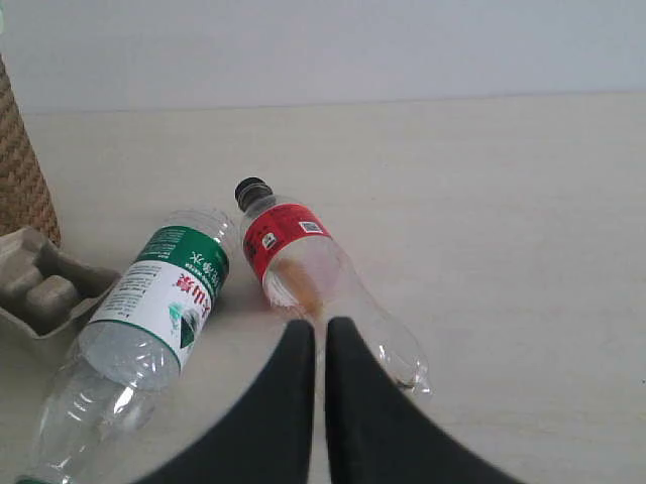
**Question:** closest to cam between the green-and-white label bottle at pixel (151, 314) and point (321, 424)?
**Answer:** point (321, 424)

